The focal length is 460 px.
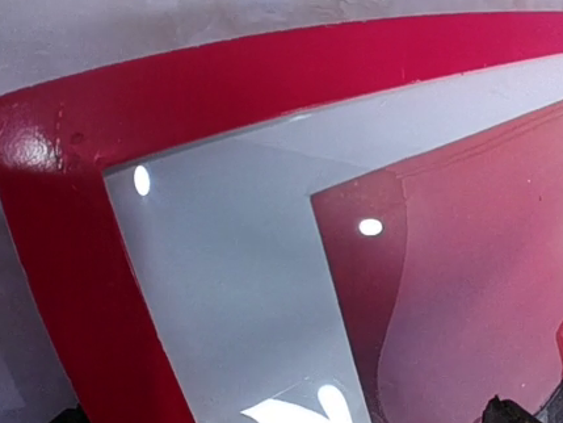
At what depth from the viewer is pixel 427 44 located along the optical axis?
0.448 ft

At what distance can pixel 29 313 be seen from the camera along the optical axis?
93 millimetres

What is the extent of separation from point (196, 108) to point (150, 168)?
1.8 centimetres

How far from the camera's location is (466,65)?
5.85 inches

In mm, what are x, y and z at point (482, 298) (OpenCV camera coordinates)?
(75, 33, 161)

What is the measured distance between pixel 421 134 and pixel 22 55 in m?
0.121

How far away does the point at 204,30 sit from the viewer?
0.115m

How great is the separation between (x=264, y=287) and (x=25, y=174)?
64mm

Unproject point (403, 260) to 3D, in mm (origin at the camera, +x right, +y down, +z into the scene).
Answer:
(38, 15, 142)

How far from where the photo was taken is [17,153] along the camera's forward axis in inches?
3.06

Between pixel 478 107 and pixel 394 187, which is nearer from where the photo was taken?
pixel 394 187

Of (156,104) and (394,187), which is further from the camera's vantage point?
(394,187)

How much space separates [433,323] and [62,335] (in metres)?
0.116

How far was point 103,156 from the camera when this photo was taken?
3.43 inches

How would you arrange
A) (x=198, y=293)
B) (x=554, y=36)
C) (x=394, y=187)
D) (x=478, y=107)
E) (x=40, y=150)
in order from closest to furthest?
(x=40, y=150)
(x=198, y=293)
(x=394, y=187)
(x=478, y=107)
(x=554, y=36)

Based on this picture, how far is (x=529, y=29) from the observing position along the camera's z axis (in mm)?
172

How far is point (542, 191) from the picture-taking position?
0.186m

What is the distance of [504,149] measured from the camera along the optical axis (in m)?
0.172

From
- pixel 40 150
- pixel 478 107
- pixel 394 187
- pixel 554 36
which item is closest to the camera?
pixel 40 150

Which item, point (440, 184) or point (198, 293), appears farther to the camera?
point (440, 184)

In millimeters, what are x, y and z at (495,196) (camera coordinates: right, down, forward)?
(83, -6, 167)

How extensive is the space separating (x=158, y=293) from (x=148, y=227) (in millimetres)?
15

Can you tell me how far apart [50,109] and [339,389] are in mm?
105
